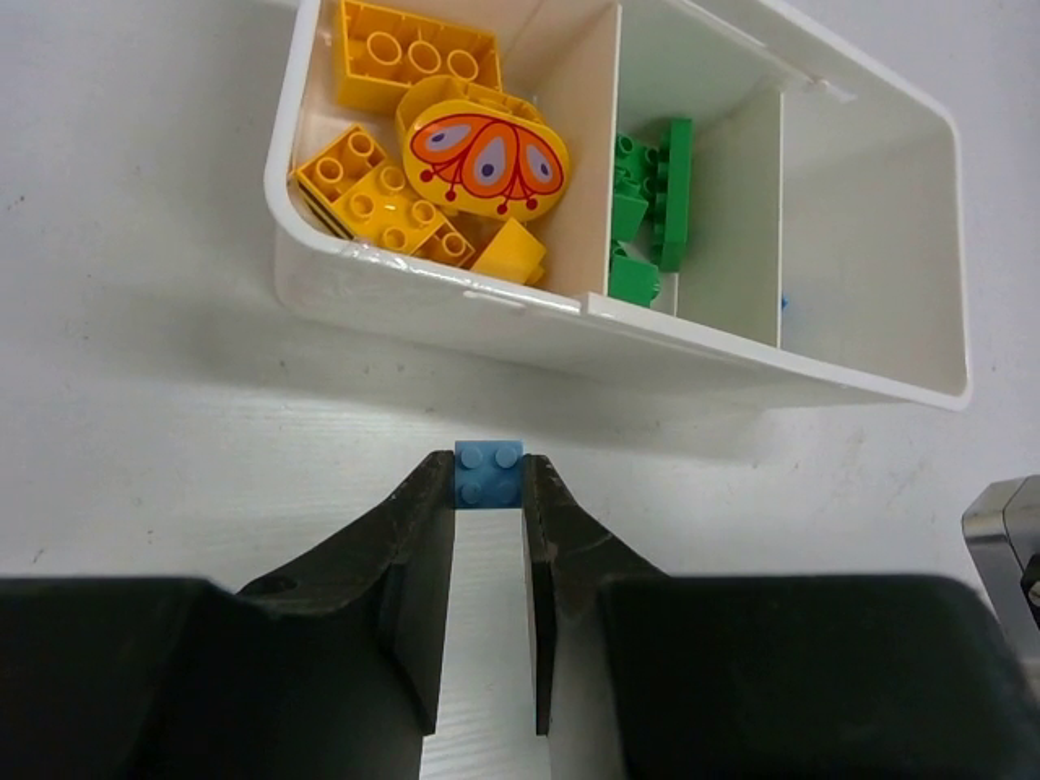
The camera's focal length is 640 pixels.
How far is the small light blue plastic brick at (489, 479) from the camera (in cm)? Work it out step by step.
Physical size: about 1.5 cm
Opposite edges: (489, 441), (489, 507)
Apparent size = 507 - 441 = 66 px
Distance from the camera = focal length * physical size / apparent size = 640 * 1.5 / 66 = 14.5 cm
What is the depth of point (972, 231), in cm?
47.6
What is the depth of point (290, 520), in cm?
22.2
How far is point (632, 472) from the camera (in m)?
0.295
